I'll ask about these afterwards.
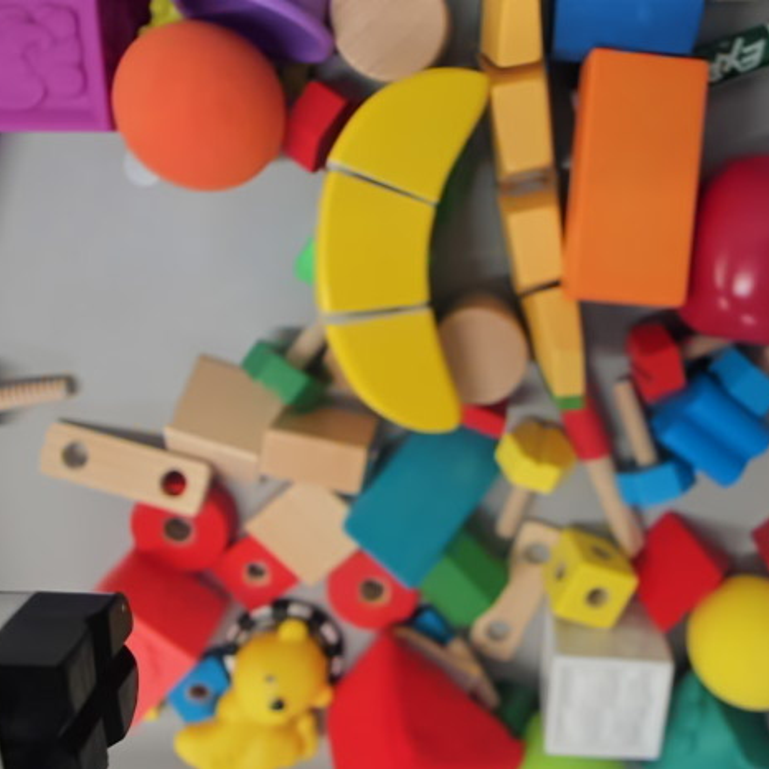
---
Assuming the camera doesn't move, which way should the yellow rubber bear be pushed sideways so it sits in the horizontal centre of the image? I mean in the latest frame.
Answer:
right
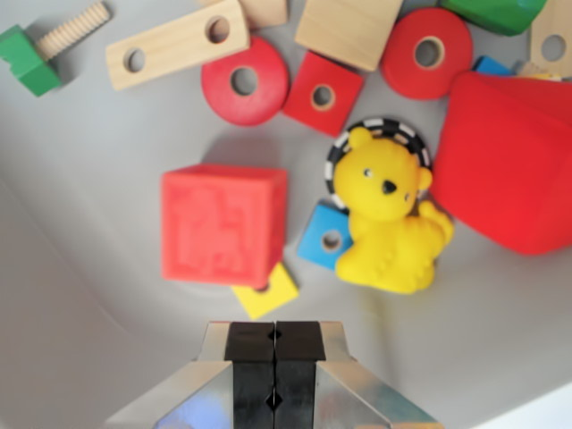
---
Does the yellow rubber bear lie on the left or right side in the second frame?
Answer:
right
